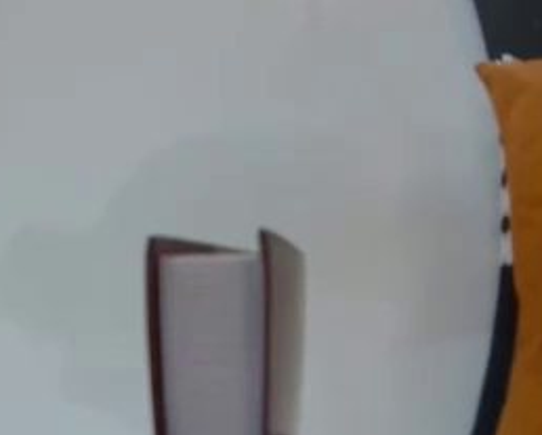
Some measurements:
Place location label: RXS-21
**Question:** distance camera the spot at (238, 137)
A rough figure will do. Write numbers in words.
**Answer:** four hundred ninety millimetres

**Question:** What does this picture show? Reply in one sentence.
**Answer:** A blurry view shows a book-like object with a dark reddish-brown cover standing over a white surface, with an orange cushion-like item at the right.

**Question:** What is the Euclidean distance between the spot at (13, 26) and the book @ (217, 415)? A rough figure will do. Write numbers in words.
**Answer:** one thousand sixty-four millimetres

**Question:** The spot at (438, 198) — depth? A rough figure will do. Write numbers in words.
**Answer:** four hundred forty millimetres

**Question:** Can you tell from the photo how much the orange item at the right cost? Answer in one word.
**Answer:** No

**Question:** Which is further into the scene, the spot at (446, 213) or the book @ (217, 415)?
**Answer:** the spot at (446, 213)

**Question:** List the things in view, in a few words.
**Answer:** Book-like object, white surface, orange cushion-like item

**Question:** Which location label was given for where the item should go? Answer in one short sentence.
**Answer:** The location label is RXS-21.

